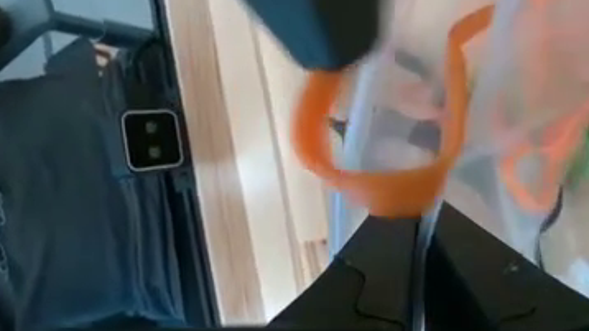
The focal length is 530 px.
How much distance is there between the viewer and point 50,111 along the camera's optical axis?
76.8 cm

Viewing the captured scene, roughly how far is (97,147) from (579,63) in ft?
2.226

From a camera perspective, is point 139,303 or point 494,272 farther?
point 139,303

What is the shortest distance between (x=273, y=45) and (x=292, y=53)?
10.94 inches

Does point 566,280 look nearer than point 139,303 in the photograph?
Yes

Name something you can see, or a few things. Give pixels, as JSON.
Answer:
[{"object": "bag", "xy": [500, 41]}, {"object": "orange band", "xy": [369, 157]}]

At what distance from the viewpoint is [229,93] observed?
38.9 cm

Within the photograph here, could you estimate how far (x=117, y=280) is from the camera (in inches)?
30.77

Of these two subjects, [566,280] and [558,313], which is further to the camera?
[566,280]

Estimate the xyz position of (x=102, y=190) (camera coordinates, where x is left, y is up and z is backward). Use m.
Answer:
(0.255, -0.031, -0.765)

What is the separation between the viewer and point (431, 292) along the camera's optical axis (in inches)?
3.35

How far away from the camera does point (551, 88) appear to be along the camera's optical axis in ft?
0.713

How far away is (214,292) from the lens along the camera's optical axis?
1.408 ft

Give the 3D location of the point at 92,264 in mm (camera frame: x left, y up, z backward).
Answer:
(264, -129, -763)

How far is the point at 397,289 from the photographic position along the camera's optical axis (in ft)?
0.217

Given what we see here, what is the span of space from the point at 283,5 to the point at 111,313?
802 millimetres

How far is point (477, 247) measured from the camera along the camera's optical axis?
7.7 centimetres

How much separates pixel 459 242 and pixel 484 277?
12 millimetres
